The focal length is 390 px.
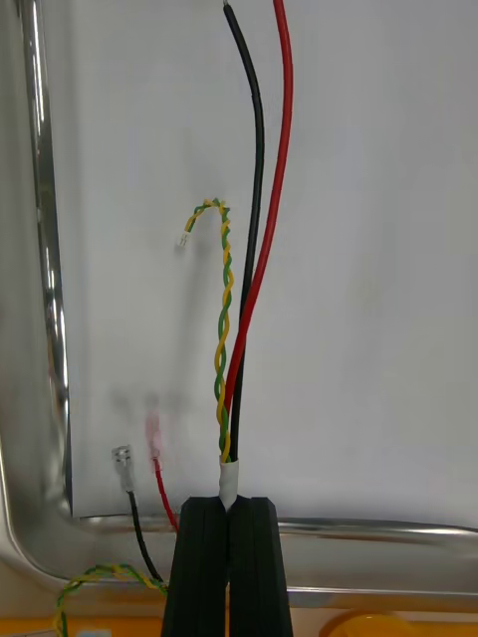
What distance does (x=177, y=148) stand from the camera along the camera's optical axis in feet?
0.447

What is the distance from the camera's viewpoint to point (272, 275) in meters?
0.150

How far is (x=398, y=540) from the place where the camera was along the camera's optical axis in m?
0.181

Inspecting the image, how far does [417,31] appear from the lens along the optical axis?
0.126m

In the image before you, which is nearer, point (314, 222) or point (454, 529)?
point (314, 222)

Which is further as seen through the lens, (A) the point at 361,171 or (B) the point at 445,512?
(B) the point at 445,512

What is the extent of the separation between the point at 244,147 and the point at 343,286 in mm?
63

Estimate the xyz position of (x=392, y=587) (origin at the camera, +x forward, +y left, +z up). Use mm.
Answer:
(164, -69, -114)

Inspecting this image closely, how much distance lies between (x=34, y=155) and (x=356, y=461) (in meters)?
0.178

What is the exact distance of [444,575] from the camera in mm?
170

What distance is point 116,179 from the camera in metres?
0.139

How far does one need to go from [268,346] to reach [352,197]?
0.065 metres

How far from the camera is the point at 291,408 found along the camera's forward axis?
0.168 m

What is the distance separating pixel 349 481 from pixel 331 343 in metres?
0.069

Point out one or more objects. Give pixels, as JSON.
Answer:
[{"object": "cables", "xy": [226, 437]}]

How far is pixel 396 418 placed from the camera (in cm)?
16.9

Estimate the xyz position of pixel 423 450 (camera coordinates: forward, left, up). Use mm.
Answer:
(174, -86, -59)
